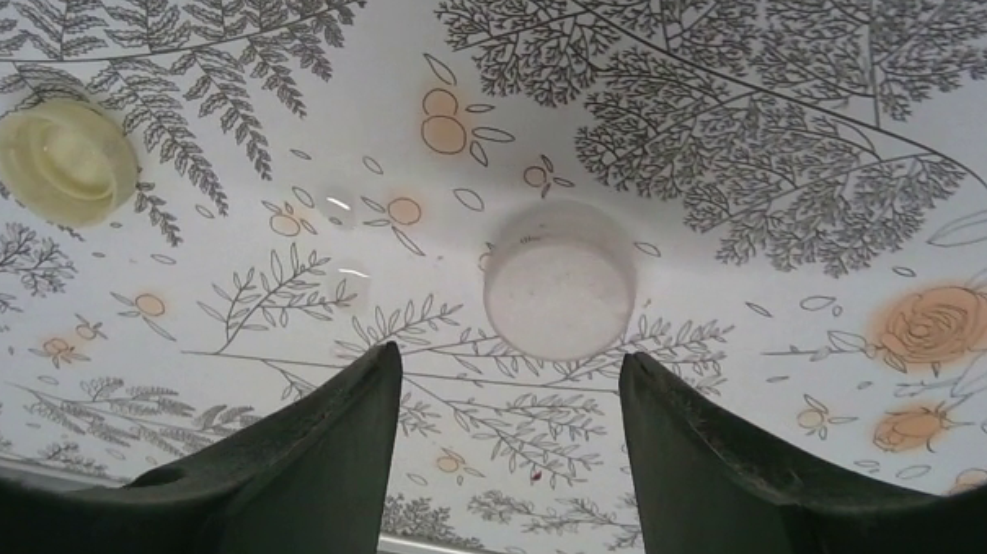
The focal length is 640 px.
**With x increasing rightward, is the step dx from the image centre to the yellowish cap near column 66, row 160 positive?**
no

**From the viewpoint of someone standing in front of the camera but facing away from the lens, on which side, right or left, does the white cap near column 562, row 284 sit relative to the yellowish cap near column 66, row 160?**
right

